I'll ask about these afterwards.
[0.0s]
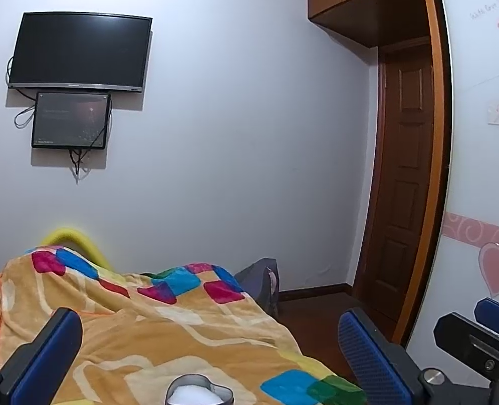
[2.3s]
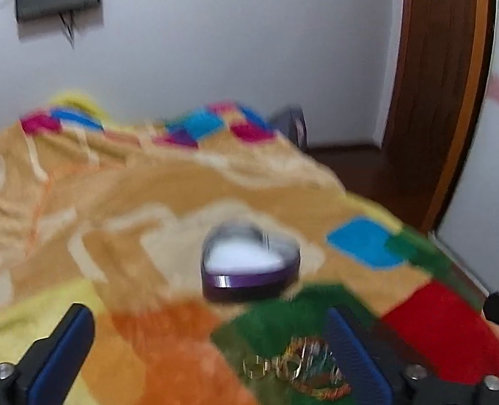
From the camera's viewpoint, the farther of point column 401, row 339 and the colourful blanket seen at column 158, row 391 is point column 401, row 339.
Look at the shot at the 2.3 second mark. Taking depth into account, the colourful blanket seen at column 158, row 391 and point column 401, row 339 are 0.21 m apart.
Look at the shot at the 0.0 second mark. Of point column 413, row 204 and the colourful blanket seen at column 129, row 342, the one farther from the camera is point column 413, row 204.
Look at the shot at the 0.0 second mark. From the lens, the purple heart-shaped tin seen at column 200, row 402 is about 0.37 m away.
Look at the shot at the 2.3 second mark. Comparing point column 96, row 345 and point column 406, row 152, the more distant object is point column 406, row 152.
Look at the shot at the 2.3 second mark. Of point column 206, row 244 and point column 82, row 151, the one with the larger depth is point column 82, row 151.
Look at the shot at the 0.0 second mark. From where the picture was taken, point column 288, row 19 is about 1.83 m away.
